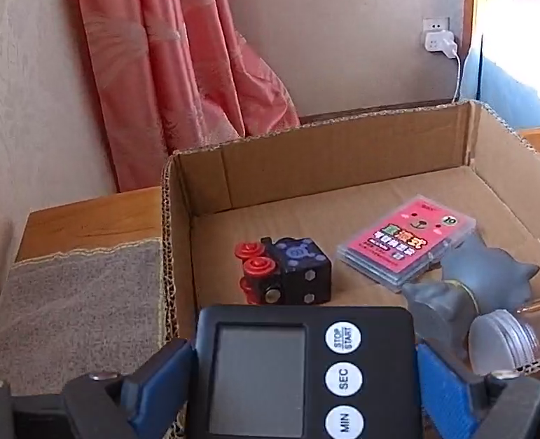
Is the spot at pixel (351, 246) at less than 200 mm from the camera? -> no
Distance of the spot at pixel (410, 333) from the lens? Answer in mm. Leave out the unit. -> 146
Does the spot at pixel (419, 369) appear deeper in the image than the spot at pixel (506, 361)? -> no
